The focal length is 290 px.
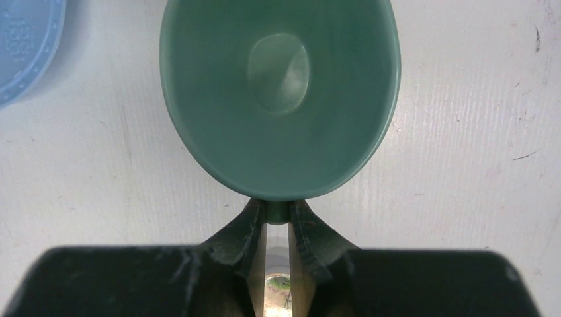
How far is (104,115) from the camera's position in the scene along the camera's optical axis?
0.581 feet

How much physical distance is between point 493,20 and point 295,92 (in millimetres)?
116

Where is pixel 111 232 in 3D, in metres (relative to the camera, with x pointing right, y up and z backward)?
(-0.121, -0.051, -0.202)

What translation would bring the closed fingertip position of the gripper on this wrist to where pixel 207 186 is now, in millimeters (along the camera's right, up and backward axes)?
(-48, 1, -40)

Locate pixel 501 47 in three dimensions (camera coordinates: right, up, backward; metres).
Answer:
(0.124, 0.064, -0.159)

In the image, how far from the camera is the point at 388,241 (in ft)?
0.649

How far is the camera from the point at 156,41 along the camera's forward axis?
0.164 meters

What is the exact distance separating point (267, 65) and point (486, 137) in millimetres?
141

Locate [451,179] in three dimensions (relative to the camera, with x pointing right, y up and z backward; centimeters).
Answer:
(11.0, -1.2, -18.3)

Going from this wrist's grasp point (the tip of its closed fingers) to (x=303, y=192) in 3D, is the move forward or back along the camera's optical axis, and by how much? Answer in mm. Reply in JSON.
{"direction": "back", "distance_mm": 34}

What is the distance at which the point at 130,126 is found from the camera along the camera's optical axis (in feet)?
0.586

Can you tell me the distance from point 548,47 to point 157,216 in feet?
0.851

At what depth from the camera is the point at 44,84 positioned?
173 millimetres

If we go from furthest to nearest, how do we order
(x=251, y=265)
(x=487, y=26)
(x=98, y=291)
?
(x=487, y=26)
(x=251, y=265)
(x=98, y=291)

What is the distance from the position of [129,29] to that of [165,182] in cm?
9.4

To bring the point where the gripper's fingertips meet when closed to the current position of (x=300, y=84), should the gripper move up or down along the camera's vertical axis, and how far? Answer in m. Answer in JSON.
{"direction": "up", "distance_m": 0.059}

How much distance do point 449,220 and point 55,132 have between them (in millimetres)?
265

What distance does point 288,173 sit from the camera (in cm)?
12.2

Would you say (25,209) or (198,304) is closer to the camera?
(198,304)

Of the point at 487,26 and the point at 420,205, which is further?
the point at 420,205

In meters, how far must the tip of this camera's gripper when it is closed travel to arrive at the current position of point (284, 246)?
0.067

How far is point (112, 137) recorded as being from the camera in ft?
0.594

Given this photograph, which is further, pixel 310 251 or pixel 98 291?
pixel 310 251

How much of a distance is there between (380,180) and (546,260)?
0.135 m

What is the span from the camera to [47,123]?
0.589 feet

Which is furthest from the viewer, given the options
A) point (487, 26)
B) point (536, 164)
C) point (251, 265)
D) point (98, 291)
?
point (536, 164)

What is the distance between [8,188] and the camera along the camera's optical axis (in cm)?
19.4
